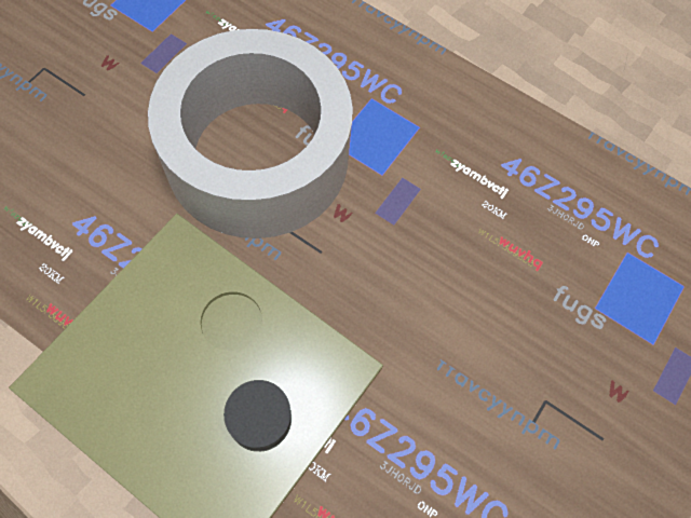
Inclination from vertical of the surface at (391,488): 90 deg
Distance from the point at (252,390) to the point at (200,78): 0.18 meters
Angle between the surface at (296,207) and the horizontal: 90 deg
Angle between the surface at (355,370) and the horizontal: 0 deg
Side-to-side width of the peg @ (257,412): 0.03 meters
